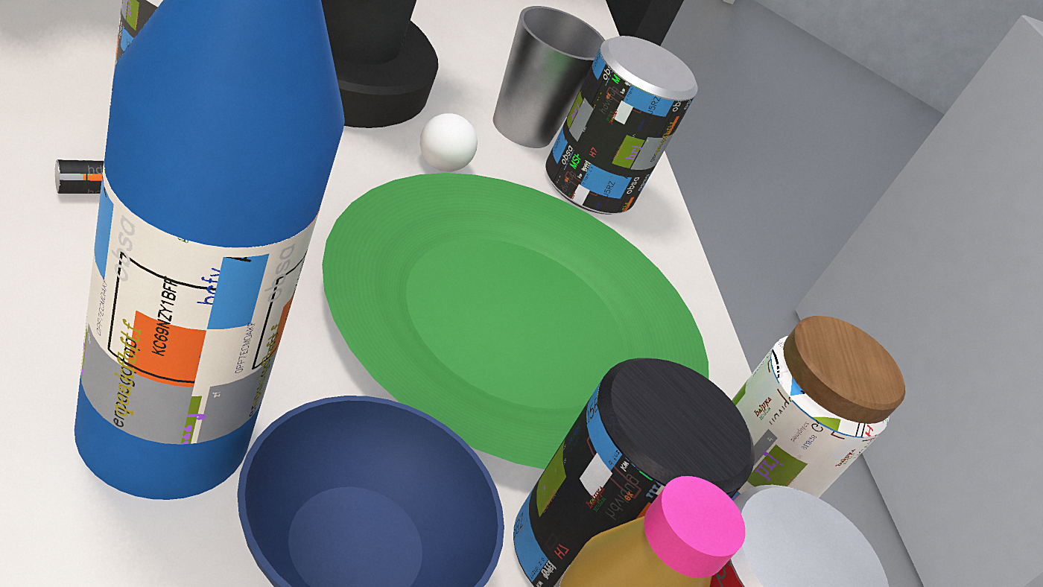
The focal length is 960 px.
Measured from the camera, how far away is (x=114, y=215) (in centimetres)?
32.8

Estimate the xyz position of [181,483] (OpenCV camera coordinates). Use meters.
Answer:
(-0.146, 0.081, 0.411)

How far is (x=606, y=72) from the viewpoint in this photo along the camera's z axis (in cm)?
64.6

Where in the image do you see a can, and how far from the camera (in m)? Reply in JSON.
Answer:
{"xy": [620, 124], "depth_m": 0.654}

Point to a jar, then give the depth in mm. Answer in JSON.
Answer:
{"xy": [817, 404], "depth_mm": 478}

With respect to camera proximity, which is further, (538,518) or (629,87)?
(629,87)

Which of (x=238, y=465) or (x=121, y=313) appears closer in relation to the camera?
(x=121, y=313)

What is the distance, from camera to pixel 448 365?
53.2cm

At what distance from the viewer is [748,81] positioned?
3252 millimetres

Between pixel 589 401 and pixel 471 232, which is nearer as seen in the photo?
pixel 589 401

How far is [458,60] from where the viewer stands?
31.37 inches

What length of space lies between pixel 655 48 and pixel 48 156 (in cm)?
40.0

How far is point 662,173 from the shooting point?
0.785 meters

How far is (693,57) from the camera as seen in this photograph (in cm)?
322.8

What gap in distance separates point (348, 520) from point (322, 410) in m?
0.051

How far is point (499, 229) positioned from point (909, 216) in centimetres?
161.0

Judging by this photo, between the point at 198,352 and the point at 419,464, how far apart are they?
0.136 m

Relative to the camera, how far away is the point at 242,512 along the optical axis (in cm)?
38.2

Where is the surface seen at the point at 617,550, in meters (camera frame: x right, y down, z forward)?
(0.032, 0.086, 0.322)
